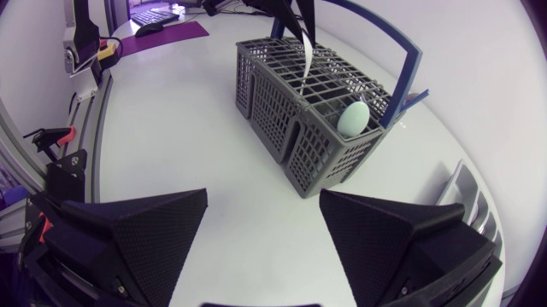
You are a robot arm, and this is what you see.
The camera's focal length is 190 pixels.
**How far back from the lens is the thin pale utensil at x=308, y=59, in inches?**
7.7 in.

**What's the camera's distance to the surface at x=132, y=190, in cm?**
21.3 cm.

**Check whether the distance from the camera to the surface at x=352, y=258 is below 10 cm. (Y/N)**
Y.

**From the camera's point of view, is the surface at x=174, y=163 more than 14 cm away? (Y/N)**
Y.

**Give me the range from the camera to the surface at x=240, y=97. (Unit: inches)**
12.5 in.

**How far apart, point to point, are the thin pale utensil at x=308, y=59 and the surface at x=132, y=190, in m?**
0.277 m.

